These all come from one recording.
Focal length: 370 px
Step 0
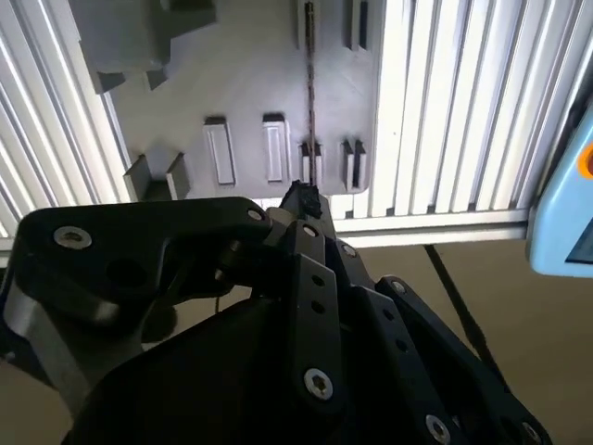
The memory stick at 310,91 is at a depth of 284 mm.
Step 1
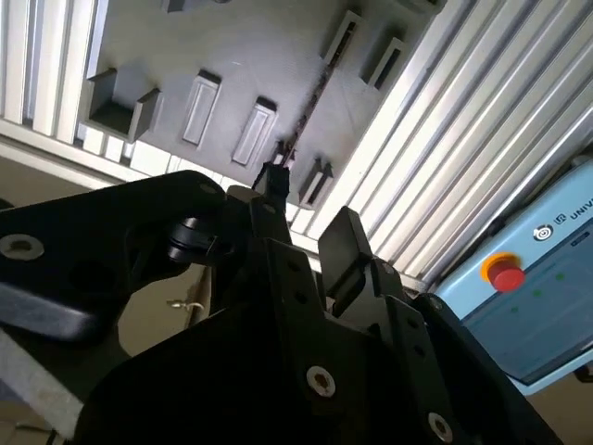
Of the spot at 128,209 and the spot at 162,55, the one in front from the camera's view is the spot at 128,209.
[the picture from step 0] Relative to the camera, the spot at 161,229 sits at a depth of 84 mm.
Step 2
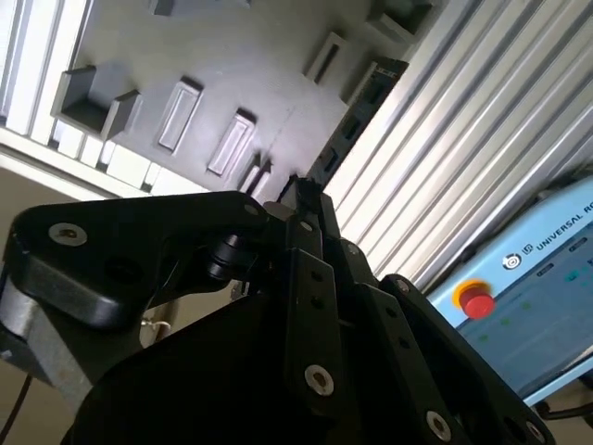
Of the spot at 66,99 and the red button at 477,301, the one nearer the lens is the spot at 66,99.
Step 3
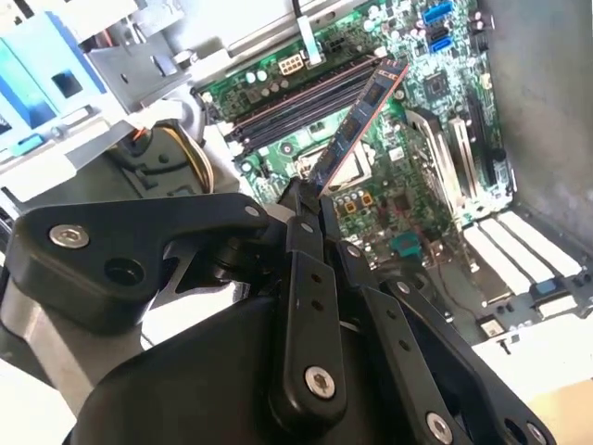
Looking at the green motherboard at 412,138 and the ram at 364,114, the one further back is the green motherboard.
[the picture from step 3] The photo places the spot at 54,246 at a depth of 66 mm.
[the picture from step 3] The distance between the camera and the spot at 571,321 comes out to 274 mm.
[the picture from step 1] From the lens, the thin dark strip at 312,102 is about 287 mm away.
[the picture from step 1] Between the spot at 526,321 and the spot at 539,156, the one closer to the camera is the spot at 539,156.
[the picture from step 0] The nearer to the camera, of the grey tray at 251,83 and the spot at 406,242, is the grey tray at 251,83.
